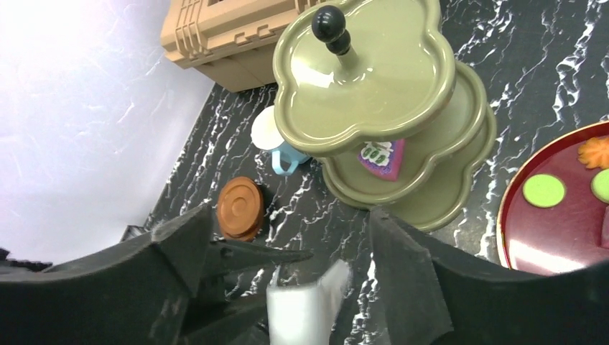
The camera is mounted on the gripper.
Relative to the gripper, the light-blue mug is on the left.
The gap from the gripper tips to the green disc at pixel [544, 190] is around 41.0 cm.
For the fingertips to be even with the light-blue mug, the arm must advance 30.6 cm.
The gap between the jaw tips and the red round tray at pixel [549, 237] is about 40.8 cm.
